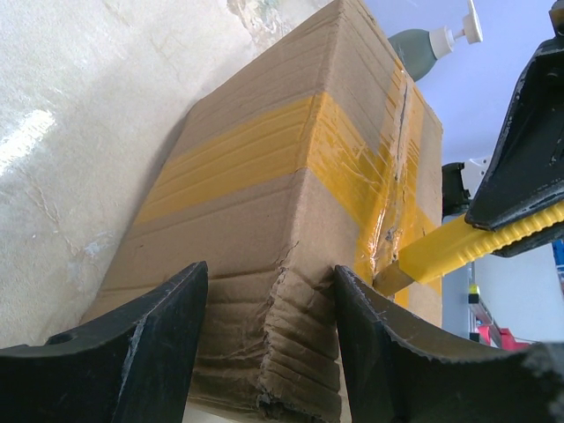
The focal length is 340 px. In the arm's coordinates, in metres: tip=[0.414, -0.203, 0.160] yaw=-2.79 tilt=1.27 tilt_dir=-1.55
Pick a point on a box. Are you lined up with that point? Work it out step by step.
Box: at (302, 169)
Going straight down, the gripper lands at: (268, 271)
Gap right in the picture ≈ -0.003 m
Gap up in the picture ≈ 0.039 m
Picture right, in the arm's axes = (cos(yaw), sin(yaw)) = (cos(-2.79), sin(-2.79)) = (-0.939, -0.344)
Picture up, in the arm's axes = (-sin(yaw), cos(yaw)) = (0.344, -0.939)
Move = gap right × picture right + gap up × picture up = -0.003 × (-0.939, -0.344) + 0.039 × (0.344, -0.939) = (0.016, -0.036) m
Goal = tip + move = (0.414, -0.203) + (0.016, -0.036) = (0.430, -0.239) m
Distance to move = √(0.016² + (-0.036)²) = 0.039 m
Lined up (within 0.02 m)? 0.039 ≥ 0.02, so no
